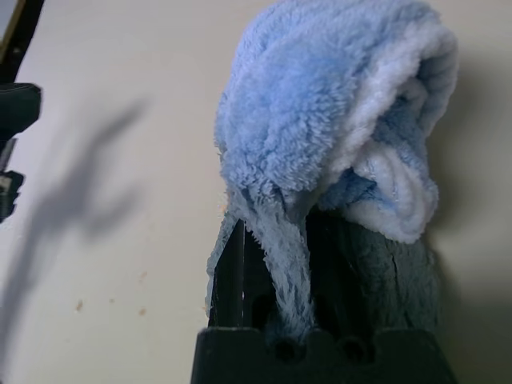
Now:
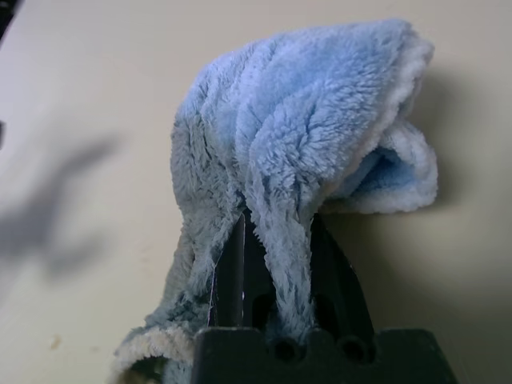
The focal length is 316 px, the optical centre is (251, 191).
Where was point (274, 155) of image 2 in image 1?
moved
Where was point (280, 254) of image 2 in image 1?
moved
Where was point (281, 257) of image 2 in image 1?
moved
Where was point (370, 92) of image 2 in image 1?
moved
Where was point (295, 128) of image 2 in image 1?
moved
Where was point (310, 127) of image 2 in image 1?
moved
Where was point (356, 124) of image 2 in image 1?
moved
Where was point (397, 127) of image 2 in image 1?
moved
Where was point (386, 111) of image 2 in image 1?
moved
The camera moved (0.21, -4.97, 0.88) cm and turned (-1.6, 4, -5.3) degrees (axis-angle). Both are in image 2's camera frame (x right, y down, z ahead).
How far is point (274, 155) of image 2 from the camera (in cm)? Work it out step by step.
Match in image 1: it moved, so can't triangulate
Estimated depth ≈ 8.7 cm
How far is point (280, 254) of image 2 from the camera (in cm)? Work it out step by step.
Match in image 1: it moved, so can't triangulate
Estimated depth ≈ 8.2 cm
